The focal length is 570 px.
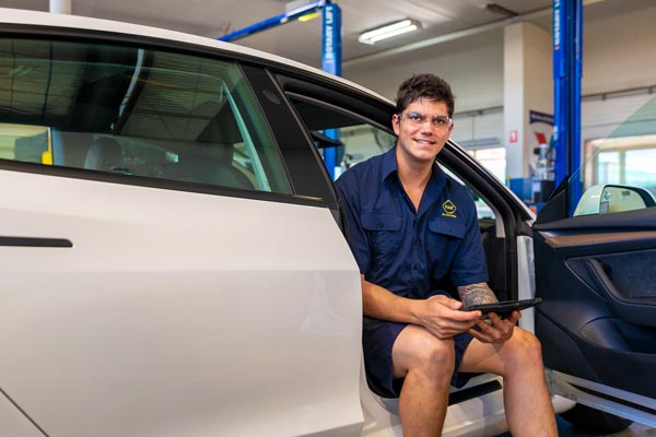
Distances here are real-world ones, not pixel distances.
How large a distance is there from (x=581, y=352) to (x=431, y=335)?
0.52 meters

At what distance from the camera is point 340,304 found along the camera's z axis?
130 cm

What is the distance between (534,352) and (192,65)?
124 centimetres

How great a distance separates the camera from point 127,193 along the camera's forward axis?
1.12 m

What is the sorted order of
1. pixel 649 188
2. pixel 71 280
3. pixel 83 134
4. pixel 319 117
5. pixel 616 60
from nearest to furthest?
pixel 71 280, pixel 83 134, pixel 649 188, pixel 319 117, pixel 616 60

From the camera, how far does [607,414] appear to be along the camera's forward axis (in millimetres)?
2293

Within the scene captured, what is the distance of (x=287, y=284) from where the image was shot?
1.22 m

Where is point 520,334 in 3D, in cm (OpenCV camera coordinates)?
(57, 35, 170)

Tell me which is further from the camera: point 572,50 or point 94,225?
point 572,50

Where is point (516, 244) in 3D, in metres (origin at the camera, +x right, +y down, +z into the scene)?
(0.69, 0.09, 2.09)

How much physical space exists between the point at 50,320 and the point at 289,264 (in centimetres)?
47

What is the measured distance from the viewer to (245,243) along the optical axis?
1.20m

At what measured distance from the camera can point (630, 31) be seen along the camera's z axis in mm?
9719

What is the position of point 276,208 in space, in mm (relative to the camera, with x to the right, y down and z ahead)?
(-117, -23, 1290)

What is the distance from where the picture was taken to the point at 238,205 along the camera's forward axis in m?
1.24

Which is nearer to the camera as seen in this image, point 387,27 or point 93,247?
point 93,247

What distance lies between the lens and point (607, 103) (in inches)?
409

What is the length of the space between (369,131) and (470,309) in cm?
1384

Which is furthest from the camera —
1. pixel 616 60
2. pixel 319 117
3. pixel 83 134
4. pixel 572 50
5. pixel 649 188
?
pixel 616 60

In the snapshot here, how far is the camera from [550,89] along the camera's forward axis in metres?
10.5

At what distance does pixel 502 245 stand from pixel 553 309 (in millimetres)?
363

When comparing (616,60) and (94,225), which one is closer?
(94,225)

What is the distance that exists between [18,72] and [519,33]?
1000 cm
